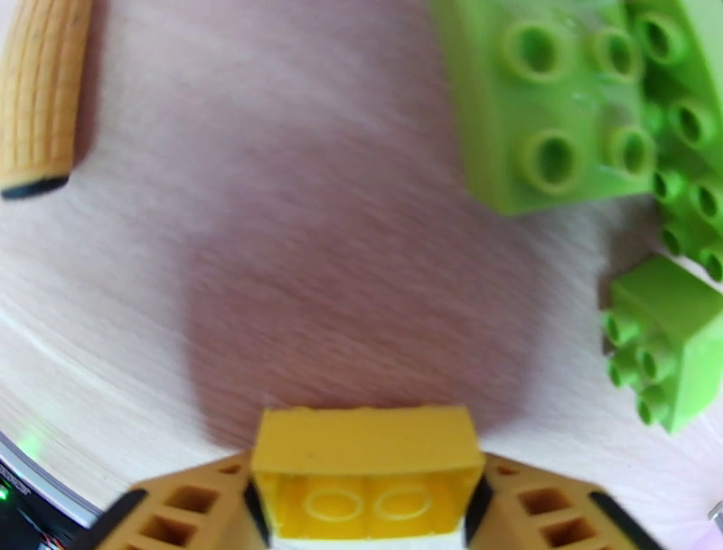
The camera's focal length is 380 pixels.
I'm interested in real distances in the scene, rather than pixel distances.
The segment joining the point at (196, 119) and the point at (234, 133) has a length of 0.9 centimetres.
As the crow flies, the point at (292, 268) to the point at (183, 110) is 3.9 centimetres.
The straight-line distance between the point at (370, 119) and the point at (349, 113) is 0.4 centimetres.
